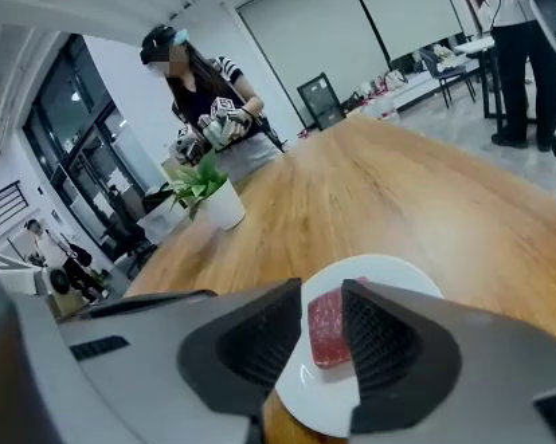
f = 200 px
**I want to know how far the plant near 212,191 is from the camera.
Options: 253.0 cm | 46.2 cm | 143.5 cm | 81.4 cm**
46.2 cm

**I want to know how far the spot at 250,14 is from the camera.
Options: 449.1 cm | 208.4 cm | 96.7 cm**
208.4 cm

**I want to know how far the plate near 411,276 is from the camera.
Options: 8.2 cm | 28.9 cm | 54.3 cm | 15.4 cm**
15.4 cm

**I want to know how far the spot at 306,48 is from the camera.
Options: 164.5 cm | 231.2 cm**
231.2 cm

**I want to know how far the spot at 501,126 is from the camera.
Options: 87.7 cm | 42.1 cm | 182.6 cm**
87.7 cm

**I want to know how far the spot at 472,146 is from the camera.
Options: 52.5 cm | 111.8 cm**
111.8 cm

